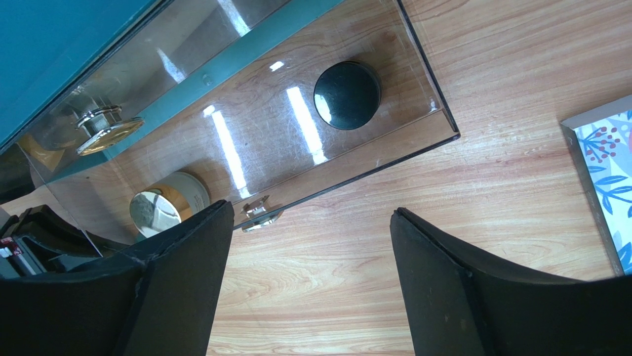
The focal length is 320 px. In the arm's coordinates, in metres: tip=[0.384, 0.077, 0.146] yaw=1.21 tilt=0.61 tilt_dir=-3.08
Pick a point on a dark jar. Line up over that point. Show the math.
Dark jar: at (347, 95)
Spot straight below the gripper: (354, 149)
Error right in the picture ≈ -0.001 m
Error up in the picture ≈ 0.047 m
Picture right, in the arm's axes = (cos(yaw), sin(yaw)) = (cos(1.21), sin(1.21)) = (0.353, 0.936)
Picture up, in the arm's axes = (-sin(yaw), cos(yaw)) = (-0.936, 0.353)
Move = error right × picture right + error up × picture up = -0.001 × (0.353, 0.936) + 0.047 × (-0.936, 0.353) = (-0.044, 0.016) m
New position = tip + move = (0.384, 0.077) + (-0.044, 0.016) = (0.340, 0.093) m
Length of the move = √((-0.044)² + 0.016²) = 0.047 m
Lined up before moving (within 0.02 m)? 0.047 ≥ 0.02, so no
